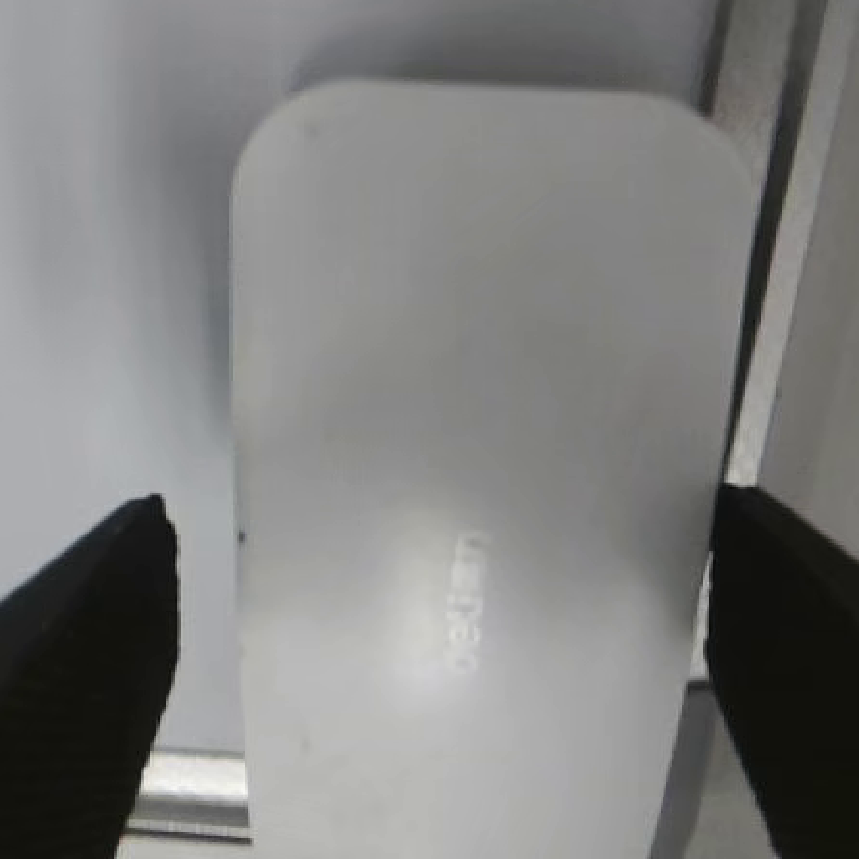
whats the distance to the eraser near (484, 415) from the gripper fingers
2.0 cm
